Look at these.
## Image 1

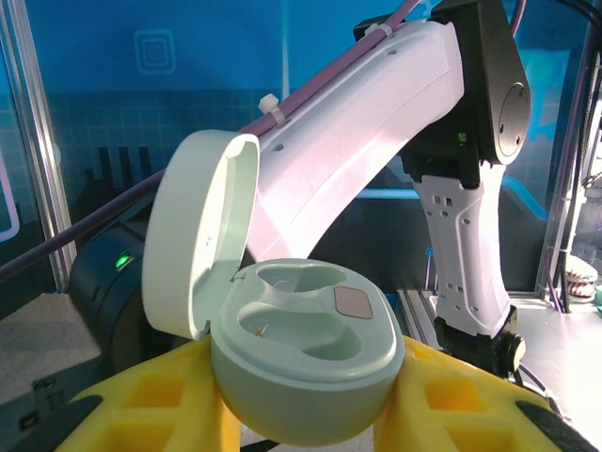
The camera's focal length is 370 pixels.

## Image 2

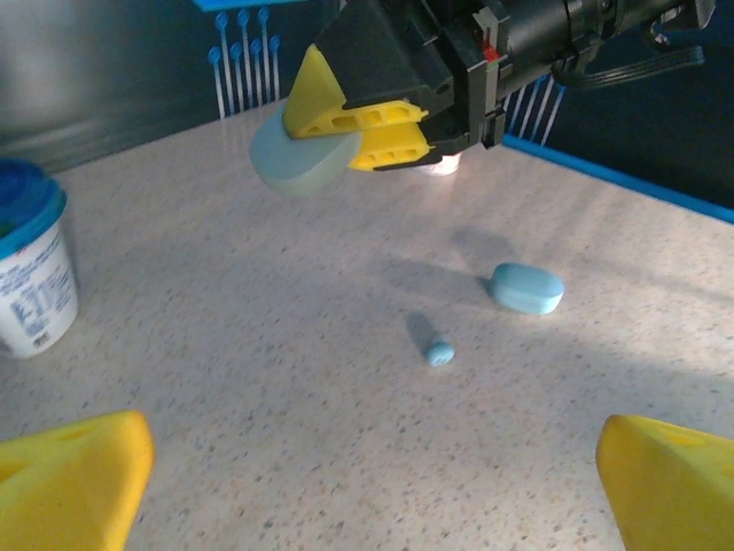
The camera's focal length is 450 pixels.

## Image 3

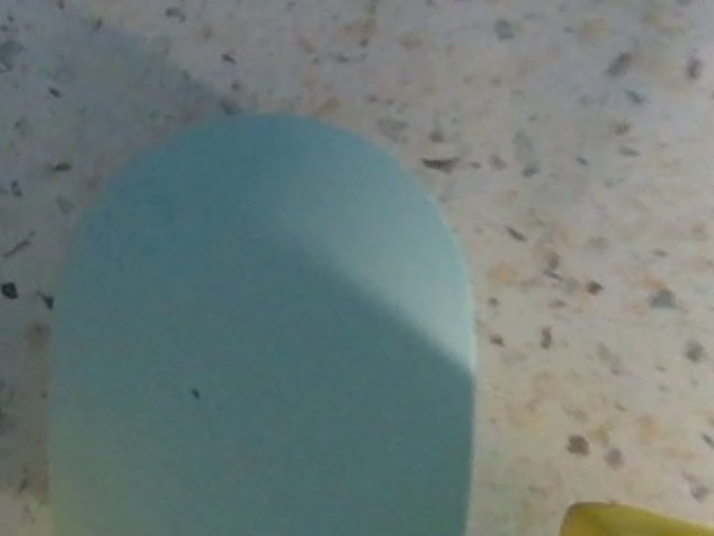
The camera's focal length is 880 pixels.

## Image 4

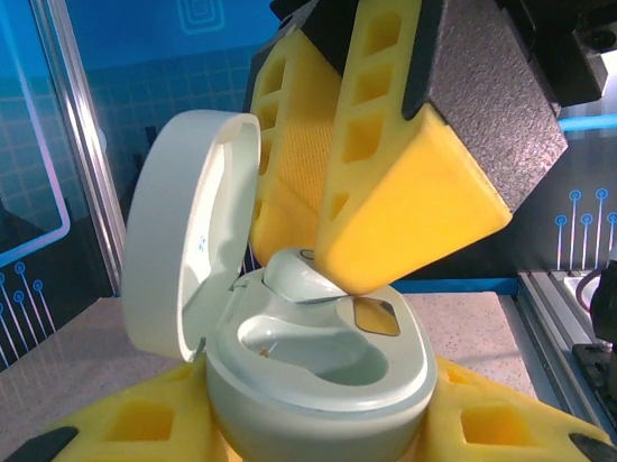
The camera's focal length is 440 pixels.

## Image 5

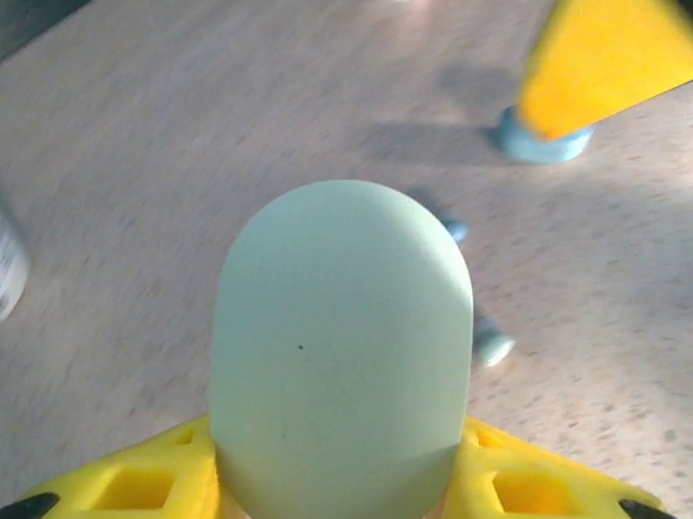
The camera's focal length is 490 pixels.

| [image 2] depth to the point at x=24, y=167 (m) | 0.289 |
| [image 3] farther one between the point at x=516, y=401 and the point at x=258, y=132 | point at x=516, y=401 |
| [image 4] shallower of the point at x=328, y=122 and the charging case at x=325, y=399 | charging case at x=325, y=399 |
